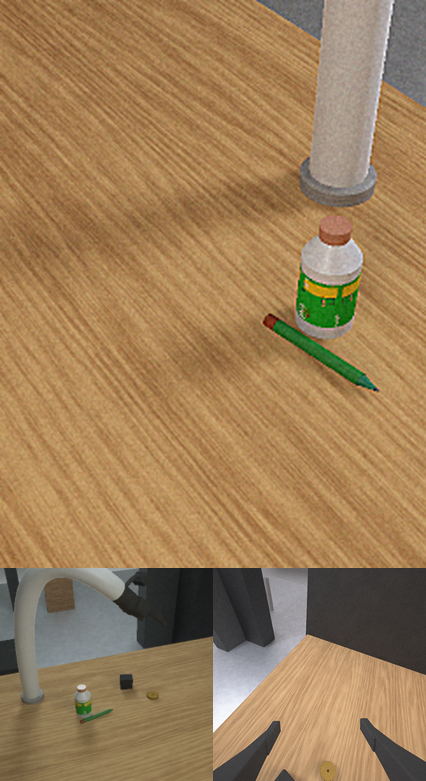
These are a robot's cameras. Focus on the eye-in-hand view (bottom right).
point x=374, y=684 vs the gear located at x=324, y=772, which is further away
point x=374, y=684
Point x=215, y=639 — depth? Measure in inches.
55.8in
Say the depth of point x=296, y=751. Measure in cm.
36.2cm
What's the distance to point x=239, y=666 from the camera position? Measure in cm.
140.7cm
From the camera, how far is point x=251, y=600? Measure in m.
1.222m
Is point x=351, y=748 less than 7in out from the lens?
no
